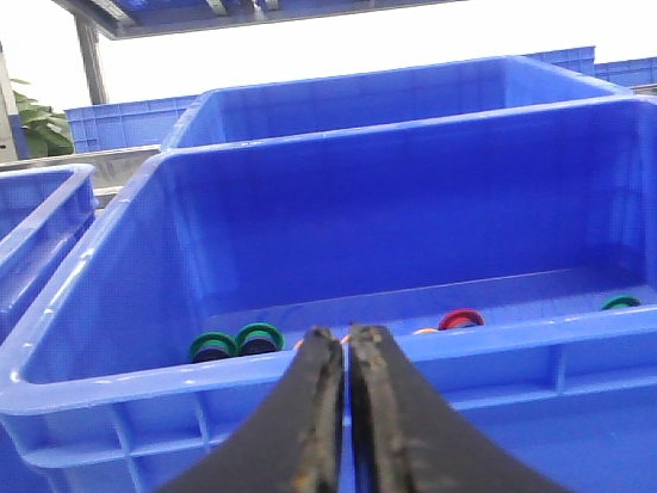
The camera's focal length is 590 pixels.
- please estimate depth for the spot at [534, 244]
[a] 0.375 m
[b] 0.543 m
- [b] 0.543 m
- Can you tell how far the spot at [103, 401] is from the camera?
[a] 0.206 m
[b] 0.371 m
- [a] 0.206 m
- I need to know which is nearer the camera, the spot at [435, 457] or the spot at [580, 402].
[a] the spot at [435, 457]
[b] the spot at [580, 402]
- [a] the spot at [435, 457]
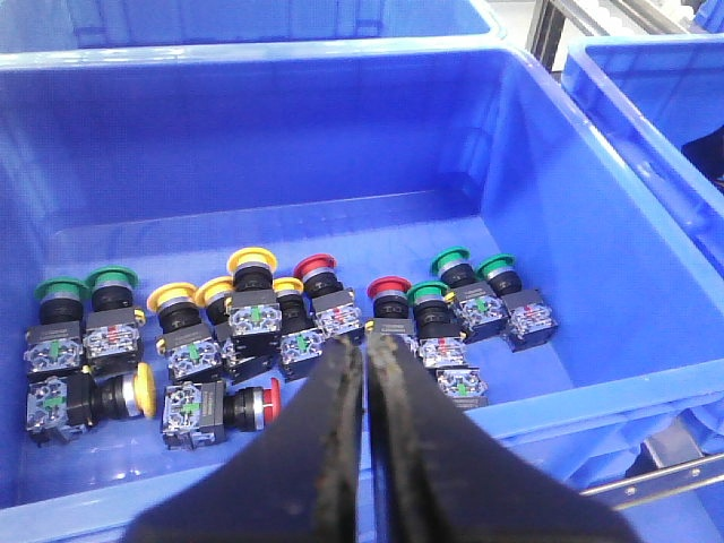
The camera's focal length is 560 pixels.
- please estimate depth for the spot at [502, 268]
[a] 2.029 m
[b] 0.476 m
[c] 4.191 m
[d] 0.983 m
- [b] 0.476 m
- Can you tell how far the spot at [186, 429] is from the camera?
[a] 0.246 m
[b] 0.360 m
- [b] 0.360 m
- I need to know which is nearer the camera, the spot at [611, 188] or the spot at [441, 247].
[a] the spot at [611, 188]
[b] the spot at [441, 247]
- [a] the spot at [611, 188]
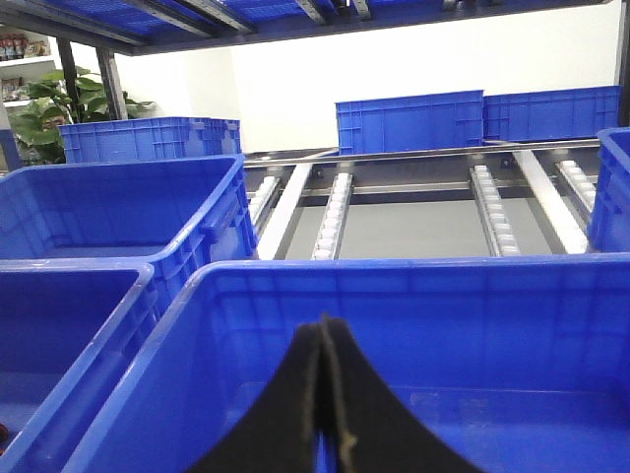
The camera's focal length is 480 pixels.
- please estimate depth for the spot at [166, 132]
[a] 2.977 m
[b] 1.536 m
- [b] 1.536 m
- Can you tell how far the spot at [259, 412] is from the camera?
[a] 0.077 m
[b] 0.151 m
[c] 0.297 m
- [a] 0.077 m
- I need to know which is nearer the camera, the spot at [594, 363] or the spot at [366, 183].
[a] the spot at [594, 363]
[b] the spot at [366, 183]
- [a] the spot at [594, 363]
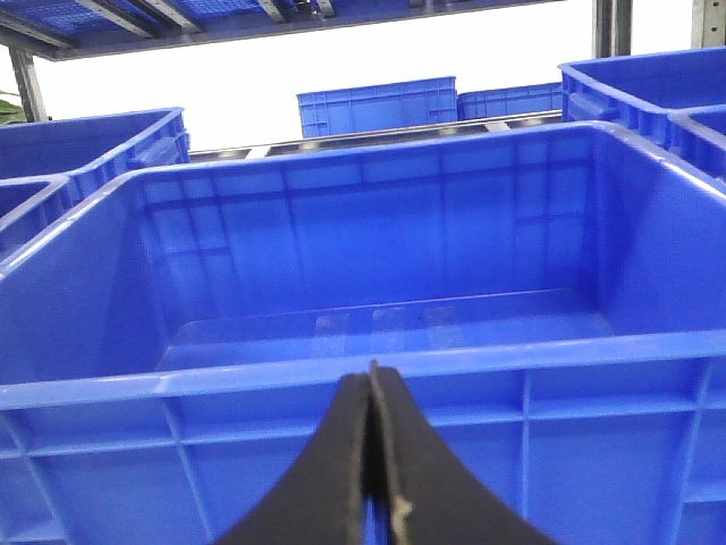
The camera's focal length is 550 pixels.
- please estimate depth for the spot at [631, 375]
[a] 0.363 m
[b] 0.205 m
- [b] 0.205 m
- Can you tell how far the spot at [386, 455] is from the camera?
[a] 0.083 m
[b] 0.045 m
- [a] 0.083 m
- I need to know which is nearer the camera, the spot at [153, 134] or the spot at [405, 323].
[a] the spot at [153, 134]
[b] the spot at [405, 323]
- [b] the spot at [405, 323]
